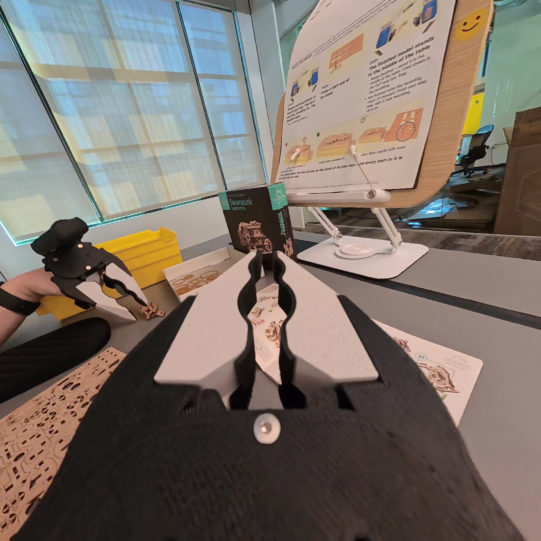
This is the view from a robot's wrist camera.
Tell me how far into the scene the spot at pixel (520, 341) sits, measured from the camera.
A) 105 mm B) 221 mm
B)
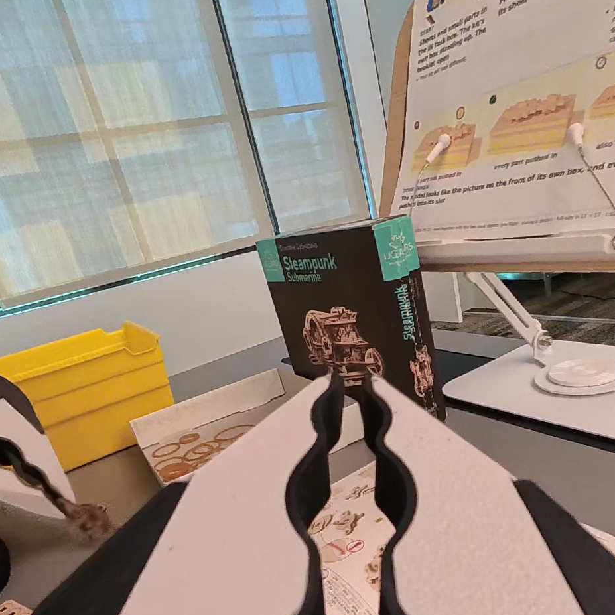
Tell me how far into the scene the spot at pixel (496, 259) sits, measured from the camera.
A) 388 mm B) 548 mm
A)
